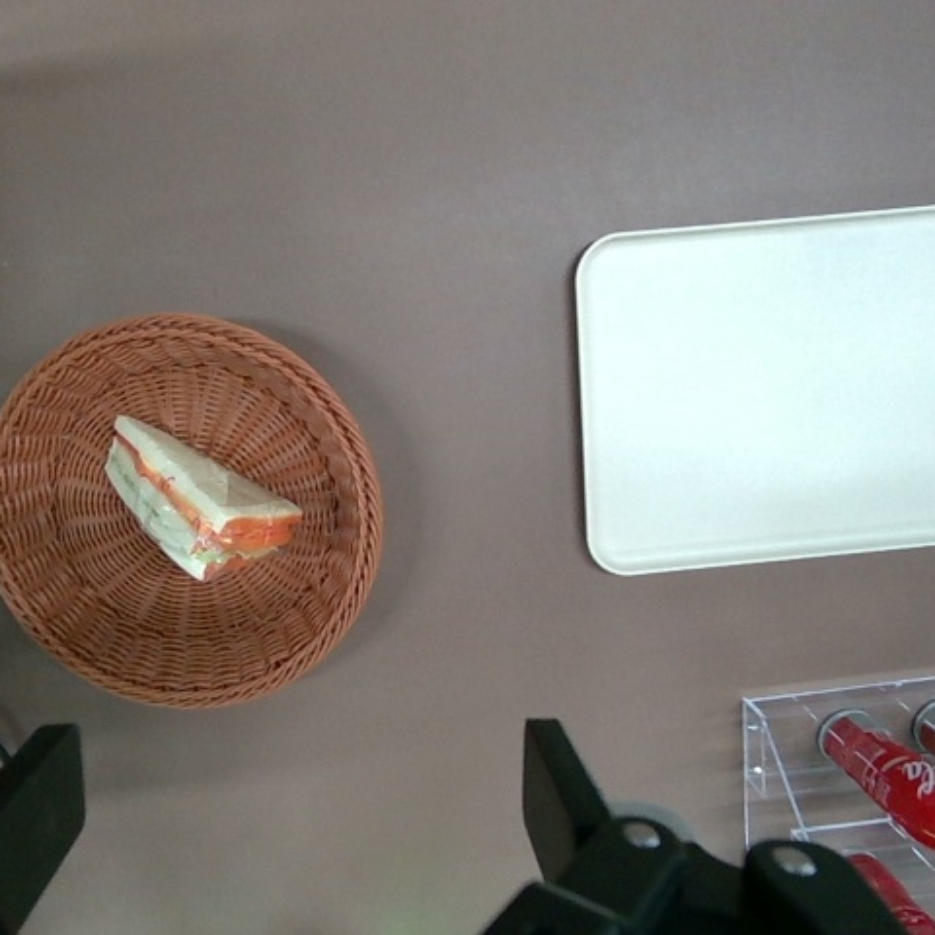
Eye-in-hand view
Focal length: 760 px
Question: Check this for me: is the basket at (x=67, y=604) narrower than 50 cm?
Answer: Yes

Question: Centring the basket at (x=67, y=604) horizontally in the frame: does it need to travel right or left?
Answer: right

